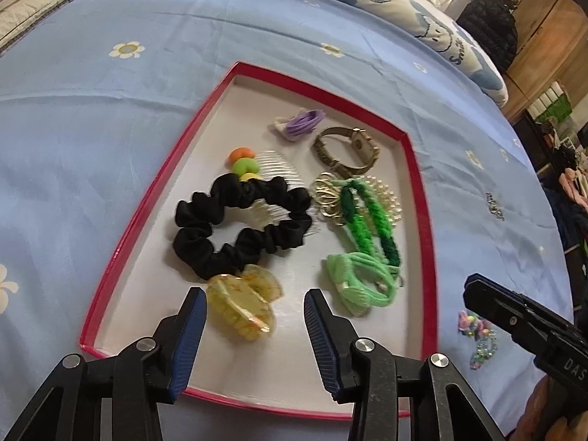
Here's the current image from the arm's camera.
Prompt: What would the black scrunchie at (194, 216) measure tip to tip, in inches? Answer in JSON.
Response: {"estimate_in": 3.6}

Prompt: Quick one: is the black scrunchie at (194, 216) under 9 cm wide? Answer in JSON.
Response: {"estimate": true}

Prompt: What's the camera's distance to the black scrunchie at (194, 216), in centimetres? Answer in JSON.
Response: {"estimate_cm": 15.1}

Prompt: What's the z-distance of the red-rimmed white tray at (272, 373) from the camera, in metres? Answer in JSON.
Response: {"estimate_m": 0.138}

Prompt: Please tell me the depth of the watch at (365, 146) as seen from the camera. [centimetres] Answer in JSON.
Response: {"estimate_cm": 23.7}

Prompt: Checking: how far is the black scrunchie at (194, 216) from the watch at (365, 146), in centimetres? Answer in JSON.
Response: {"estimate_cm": 18.4}

